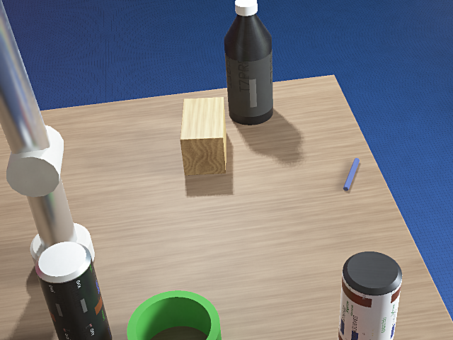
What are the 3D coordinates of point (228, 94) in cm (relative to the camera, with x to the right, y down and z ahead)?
(0.4, -11.1, 104.0)

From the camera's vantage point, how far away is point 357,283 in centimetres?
62.5

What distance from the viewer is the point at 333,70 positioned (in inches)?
91.70

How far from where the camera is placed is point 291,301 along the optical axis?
0.79 metres

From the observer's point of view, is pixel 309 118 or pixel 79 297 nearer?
pixel 79 297

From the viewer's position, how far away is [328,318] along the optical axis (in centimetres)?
76.5

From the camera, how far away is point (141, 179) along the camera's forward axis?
38.06 inches

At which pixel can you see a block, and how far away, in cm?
(203, 136), 93.1 cm

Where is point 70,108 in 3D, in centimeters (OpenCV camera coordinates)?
(-24.6, -9.8, 111.5)

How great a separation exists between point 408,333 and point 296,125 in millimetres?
392

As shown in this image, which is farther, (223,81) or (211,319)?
(223,81)

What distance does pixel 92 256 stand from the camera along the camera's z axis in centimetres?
84.3

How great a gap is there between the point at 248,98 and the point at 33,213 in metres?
0.37

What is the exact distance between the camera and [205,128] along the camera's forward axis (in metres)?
0.94

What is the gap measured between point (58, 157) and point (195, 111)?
0.903 feet

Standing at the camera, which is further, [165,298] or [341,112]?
[341,112]

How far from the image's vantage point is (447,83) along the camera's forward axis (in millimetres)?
2230

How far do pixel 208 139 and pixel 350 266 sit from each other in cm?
34.3
